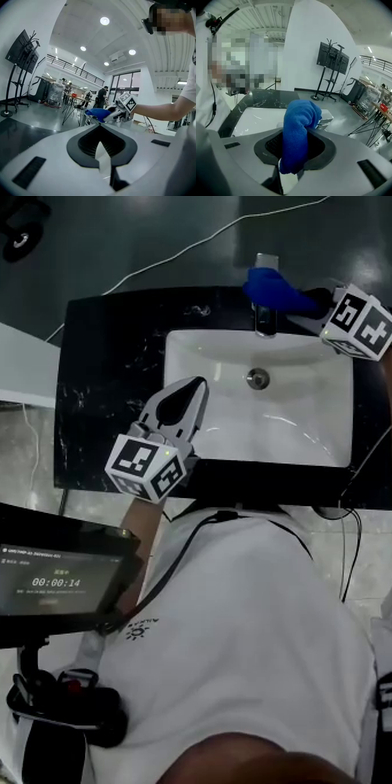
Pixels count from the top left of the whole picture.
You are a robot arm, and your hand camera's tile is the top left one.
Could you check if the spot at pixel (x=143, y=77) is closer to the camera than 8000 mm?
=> Yes
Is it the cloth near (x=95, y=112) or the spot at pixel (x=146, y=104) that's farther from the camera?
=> The spot at pixel (x=146, y=104)
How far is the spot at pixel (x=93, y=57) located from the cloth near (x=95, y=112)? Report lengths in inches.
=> 291 in
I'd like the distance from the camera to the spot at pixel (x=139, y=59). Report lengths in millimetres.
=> 4002 mm
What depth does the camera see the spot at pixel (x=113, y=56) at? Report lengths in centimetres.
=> 468 cm
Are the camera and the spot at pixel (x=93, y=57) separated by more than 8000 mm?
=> No
